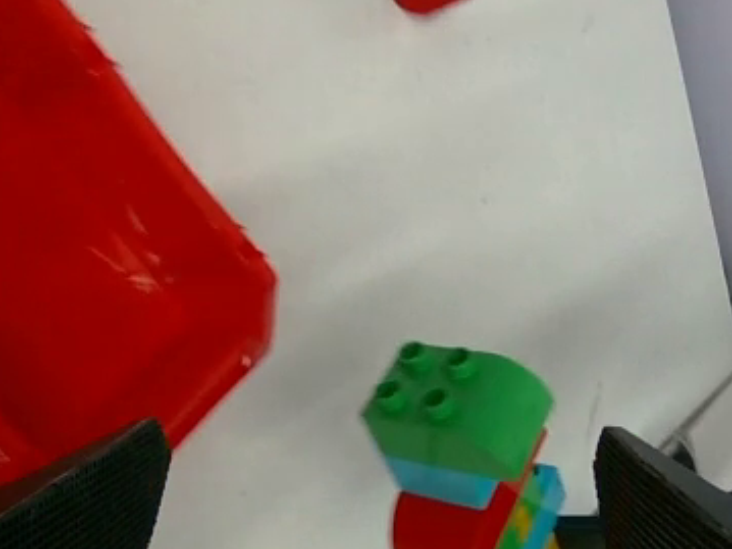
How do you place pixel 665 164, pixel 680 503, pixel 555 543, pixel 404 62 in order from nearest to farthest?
pixel 680 503
pixel 555 543
pixel 404 62
pixel 665 164

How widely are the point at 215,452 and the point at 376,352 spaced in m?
0.11

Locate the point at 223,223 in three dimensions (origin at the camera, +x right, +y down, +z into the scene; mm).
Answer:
(-54, -19, 311)

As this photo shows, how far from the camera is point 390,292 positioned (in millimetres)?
461

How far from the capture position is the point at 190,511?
0.38m

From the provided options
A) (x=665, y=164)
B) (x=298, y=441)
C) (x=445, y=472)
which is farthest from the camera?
(x=665, y=164)

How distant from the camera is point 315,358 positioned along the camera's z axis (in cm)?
42.5

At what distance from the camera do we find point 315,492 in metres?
0.42

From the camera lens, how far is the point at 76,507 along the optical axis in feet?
0.36

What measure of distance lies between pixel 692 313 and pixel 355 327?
0.37m

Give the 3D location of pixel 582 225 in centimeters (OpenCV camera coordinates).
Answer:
(15.8, -3.5, 57.9)

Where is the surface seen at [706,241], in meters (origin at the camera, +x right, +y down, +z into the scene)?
(0.301, -0.029, 0.694)

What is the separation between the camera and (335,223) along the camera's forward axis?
43.8 centimetres

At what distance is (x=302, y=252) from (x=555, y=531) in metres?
0.20

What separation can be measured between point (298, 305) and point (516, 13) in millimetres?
263

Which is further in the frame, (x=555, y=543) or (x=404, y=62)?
(x=404, y=62)

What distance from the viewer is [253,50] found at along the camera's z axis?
41.4cm

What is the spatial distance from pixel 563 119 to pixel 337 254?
22.7 cm

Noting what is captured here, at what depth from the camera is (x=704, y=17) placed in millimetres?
680

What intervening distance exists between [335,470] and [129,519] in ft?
1.00

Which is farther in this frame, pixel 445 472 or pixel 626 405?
pixel 626 405

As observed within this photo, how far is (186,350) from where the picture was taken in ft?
1.17

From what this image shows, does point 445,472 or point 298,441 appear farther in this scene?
point 298,441
